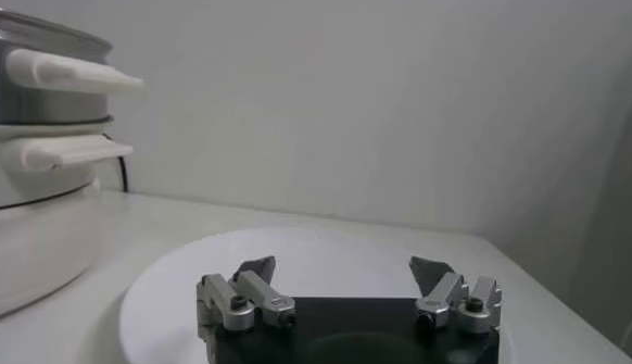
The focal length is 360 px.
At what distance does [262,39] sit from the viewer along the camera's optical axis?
564mm

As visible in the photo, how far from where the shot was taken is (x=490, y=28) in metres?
0.54

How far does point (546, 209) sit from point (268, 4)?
22.89 inches

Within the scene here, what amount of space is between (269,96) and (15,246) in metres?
0.39

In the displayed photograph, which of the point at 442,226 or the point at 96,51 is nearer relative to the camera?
the point at 96,51

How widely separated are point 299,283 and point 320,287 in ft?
0.08

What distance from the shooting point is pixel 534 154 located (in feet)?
1.93

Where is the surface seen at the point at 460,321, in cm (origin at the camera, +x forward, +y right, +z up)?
(14.7, 6.1, -5.8)

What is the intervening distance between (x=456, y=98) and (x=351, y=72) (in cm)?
17.7

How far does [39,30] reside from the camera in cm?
25.5

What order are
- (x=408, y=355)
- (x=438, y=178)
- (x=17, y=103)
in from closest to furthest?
(x=408, y=355) → (x=17, y=103) → (x=438, y=178)

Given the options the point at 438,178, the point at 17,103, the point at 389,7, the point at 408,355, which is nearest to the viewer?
the point at 408,355

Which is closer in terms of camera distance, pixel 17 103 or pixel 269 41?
pixel 17 103

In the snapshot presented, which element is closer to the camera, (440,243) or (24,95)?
(24,95)

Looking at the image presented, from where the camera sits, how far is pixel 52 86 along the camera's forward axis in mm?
248

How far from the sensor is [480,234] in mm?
627

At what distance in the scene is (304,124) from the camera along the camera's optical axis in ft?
1.94

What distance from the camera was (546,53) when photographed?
0.55 metres

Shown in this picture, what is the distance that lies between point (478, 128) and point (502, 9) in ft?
0.61

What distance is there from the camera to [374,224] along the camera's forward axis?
622mm

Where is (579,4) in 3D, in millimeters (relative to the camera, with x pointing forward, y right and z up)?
(529, 407, 273)

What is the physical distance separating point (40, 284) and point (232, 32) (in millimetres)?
429

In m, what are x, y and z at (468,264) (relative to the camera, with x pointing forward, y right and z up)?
(0.494, 0.215, -0.116)
